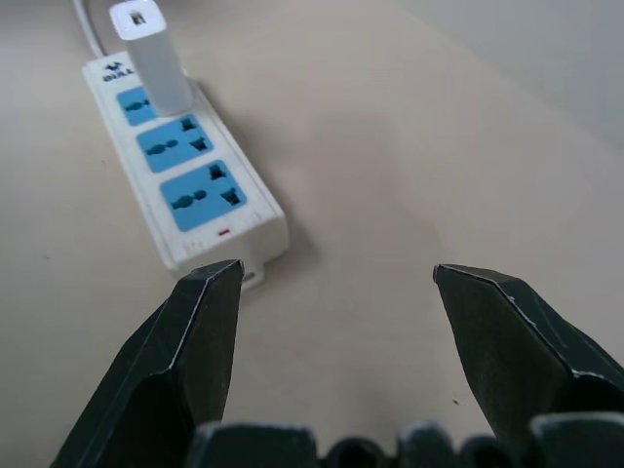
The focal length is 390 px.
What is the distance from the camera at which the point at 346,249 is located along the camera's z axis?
0.208 metres

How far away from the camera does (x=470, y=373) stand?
0.087m

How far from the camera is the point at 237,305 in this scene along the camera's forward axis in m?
0.095

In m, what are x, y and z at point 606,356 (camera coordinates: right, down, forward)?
(0.047, 0.020, 0.061)

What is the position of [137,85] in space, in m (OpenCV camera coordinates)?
(-0.104, -0.089, 0.233)

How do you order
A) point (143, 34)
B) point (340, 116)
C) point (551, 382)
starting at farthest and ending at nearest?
point (340, 116) → point (143, 34) → point (551, 382)

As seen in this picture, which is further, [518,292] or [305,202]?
[305,202]

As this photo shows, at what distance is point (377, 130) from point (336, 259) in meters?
0.104

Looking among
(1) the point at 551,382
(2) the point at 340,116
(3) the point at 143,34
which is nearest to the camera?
(1) the point at 551,382

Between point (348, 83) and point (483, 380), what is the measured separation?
0.248 m

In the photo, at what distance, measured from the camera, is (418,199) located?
226 mm

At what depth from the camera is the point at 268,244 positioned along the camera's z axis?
19.3 centimetres

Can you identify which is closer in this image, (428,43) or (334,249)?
(334,249)

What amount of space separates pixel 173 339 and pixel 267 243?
12.9cm

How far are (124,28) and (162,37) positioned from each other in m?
0.019

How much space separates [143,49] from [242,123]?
0.279 ft

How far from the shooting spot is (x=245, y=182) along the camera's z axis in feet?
0.621

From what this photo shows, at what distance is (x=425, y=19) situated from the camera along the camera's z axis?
1.071 ft

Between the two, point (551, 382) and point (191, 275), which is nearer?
point (551, 382)

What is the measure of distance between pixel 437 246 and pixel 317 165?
88 mm

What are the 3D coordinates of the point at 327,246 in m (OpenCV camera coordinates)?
(0.010, 0.008, 0.210)

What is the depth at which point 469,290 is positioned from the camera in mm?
86

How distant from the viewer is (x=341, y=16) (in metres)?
0.330
